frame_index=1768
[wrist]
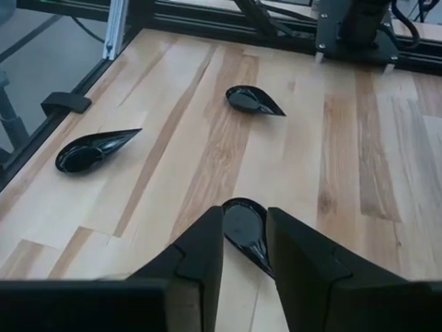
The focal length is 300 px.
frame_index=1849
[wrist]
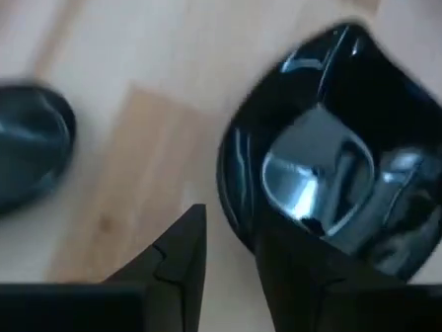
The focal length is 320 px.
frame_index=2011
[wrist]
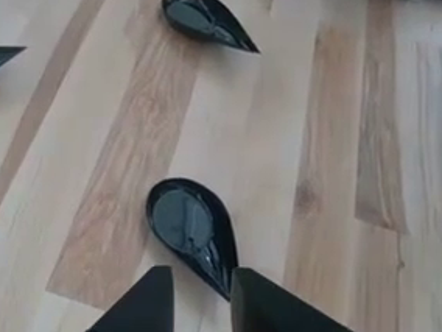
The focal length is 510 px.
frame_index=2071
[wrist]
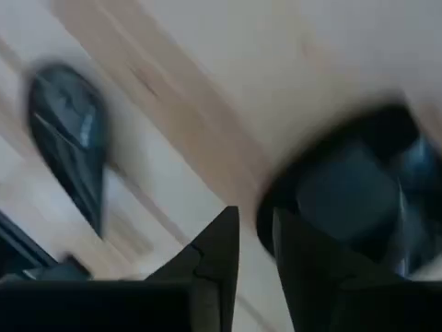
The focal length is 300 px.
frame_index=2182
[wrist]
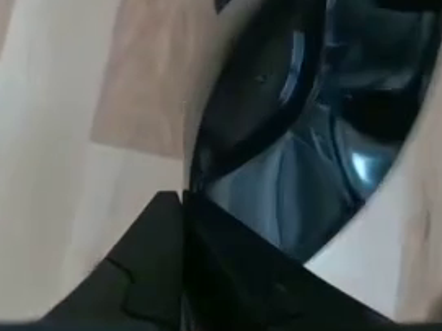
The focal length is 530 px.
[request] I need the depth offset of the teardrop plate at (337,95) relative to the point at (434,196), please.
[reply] -131mm.
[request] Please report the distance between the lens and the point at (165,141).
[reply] 216mm.
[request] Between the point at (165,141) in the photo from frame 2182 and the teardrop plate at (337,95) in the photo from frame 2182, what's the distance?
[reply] 118mm.
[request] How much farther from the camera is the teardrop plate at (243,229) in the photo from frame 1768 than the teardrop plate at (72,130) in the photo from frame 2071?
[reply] 114mm.
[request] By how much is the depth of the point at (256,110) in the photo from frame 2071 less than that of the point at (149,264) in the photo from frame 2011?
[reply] 147mm.
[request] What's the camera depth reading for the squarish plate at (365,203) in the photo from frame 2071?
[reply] 139mm.
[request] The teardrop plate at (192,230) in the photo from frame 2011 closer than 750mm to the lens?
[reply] Yes.
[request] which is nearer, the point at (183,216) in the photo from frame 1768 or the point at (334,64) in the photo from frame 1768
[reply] The point at (183,216) in the photo from frame 1768.
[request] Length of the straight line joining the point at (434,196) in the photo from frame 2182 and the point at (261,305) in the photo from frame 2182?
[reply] 191mm.
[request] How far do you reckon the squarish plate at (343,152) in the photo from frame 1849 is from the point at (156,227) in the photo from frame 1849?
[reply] 75mm.
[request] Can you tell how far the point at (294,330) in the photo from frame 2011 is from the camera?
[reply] 76mm.
